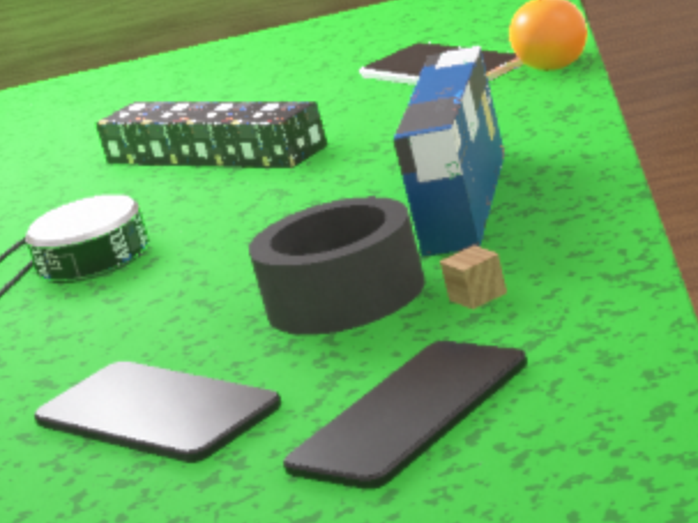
Does the box at pixel (213, 134) sit beyond the 80 centimeters mark from the camera? Yes.
Compute the depth of point (296, 139) in camera coordinates. 152 centimeters.
Is the phone at pixel (160, 411) nearer to the camera than point (137, 309), or the other way round? The phone at pixel (160, 411).
What is the depth value of the block at pixel (473, 277)? 118 centimeters.
